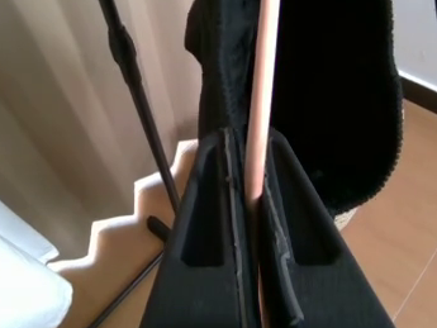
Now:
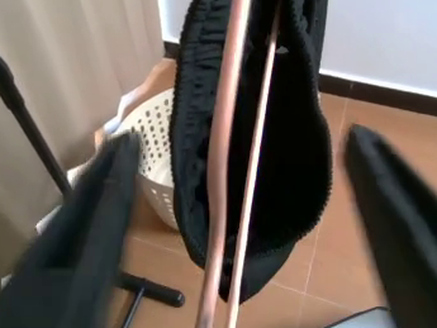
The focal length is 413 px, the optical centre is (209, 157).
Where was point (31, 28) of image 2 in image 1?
[178, 2]
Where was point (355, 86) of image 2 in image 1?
out of view
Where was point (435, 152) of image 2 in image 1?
out of view
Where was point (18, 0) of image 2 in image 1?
out of view
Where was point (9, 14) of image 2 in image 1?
out of view
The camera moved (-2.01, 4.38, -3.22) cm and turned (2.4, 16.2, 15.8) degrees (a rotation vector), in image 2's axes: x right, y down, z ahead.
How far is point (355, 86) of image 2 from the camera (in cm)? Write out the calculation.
Same point in image 1: out of view, so can't triangulate
Depth by eye: about 159.5 cm
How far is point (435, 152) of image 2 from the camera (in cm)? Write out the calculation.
Same point in image 1: out of view, so can't triangulate
Depth by eye: about 145.2 cm
